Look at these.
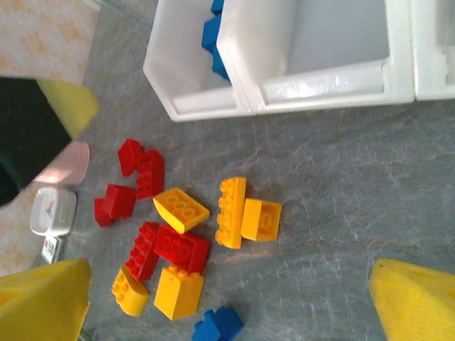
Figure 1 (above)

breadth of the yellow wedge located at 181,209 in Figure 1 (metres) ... 0.04
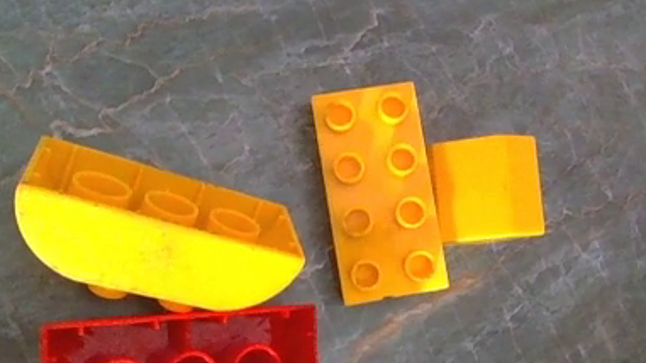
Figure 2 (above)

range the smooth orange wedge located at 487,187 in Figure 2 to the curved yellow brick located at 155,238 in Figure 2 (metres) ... 0.10
